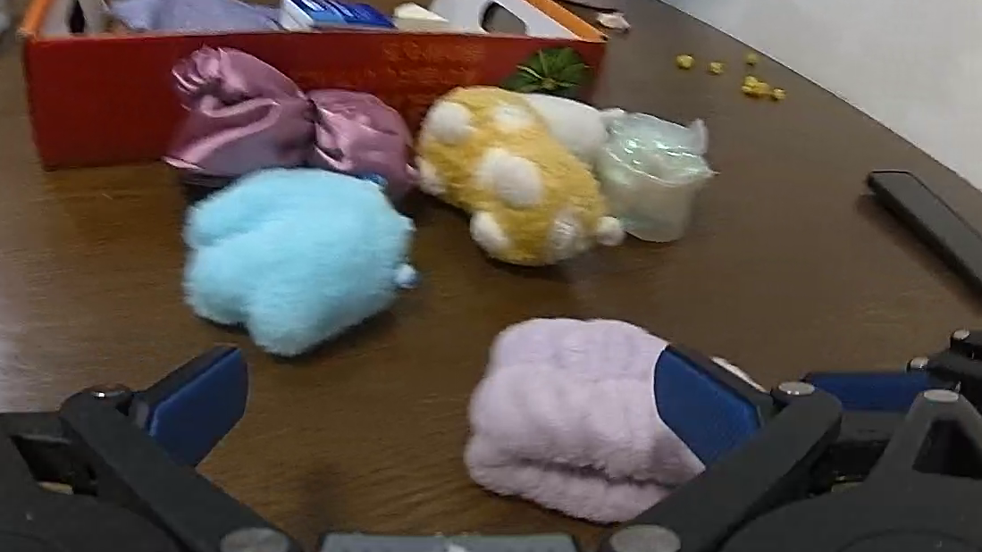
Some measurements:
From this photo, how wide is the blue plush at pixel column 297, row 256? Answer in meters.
0.085 m

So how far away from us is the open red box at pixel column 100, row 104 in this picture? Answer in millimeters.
286 mm

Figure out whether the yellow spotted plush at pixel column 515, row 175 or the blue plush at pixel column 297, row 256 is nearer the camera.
The blue plush

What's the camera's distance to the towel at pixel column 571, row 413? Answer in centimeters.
17.1 cm

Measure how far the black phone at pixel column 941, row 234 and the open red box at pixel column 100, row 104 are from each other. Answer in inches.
21.3 in

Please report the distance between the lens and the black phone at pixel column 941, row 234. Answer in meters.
0.392 m

